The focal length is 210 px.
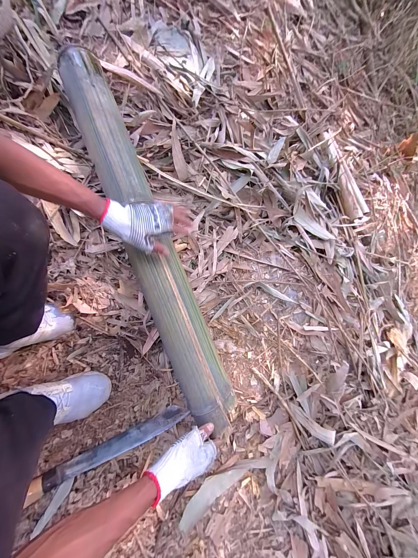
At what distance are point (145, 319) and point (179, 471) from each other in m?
0.318

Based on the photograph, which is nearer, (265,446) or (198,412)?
(198,412)

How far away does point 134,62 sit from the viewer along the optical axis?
0.641 meters

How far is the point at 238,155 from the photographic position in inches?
27.51

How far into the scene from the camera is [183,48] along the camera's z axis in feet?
2.274

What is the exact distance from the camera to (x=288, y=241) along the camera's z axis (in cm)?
70.6

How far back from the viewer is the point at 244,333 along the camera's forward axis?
23.48 inches

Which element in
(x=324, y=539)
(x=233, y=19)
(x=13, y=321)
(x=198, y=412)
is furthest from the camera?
(x=233, y=19)

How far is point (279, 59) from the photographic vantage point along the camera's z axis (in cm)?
89.8

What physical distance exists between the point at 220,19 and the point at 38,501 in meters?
1.651

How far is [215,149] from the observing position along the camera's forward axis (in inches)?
27.40

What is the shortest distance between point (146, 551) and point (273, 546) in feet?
1.022

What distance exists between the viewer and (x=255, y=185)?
706mm

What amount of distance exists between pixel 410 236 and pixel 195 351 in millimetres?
1290

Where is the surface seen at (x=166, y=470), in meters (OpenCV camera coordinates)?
(-0.075, 0.333, 0.367)

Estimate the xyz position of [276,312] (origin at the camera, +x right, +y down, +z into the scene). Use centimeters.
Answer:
(19.6, 9.6, 62.8)

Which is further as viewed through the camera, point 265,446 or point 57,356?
point 265,446

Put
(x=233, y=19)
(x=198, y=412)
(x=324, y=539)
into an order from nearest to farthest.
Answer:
(x=198, y=412), (x=324, y=539), (x=233, y=19)

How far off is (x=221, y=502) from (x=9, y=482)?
53.6 centimetres

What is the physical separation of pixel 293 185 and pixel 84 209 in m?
0.648

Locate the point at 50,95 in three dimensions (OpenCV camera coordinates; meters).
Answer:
(-0.425, -0.490, 0.534)

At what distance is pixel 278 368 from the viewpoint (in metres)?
0.600

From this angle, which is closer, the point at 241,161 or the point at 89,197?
the point at 89,197
